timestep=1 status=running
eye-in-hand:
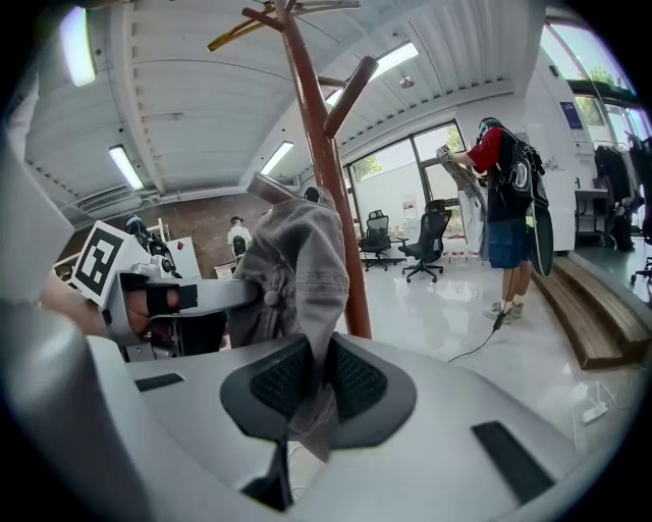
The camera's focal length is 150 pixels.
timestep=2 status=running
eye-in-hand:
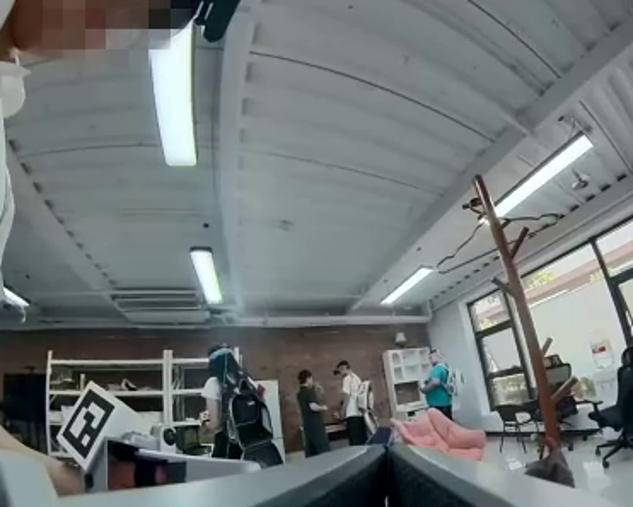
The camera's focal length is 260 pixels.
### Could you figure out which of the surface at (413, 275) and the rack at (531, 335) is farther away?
the surface at (413, 275)

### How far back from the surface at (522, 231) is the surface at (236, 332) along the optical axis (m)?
3.85 meters

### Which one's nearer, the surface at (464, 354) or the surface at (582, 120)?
the surface at (582, 120)

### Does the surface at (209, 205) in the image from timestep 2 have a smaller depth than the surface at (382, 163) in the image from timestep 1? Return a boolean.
true

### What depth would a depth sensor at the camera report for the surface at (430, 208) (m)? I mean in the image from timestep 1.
1.65 meters

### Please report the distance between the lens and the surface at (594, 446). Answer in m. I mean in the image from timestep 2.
1.16 meters

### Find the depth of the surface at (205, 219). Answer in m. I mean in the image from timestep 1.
3.15 meters

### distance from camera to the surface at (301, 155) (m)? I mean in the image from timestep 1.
3.30 meters

